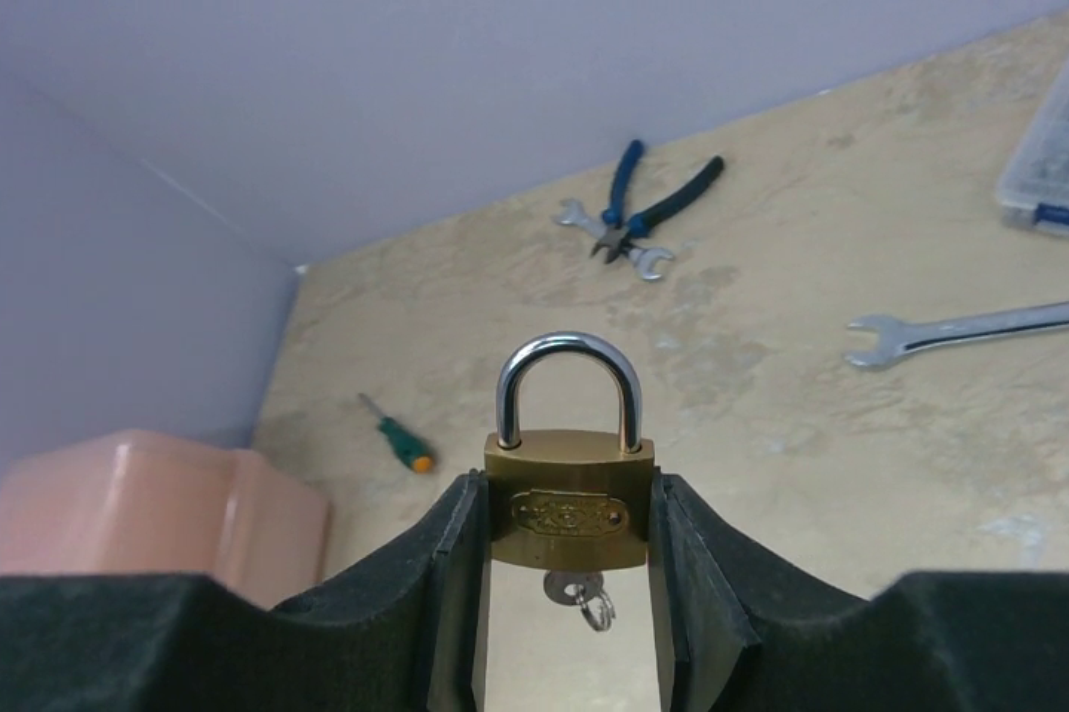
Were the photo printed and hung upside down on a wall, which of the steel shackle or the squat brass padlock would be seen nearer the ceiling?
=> the squat brass padlock
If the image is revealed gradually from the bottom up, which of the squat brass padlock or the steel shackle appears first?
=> the squat brass padlock
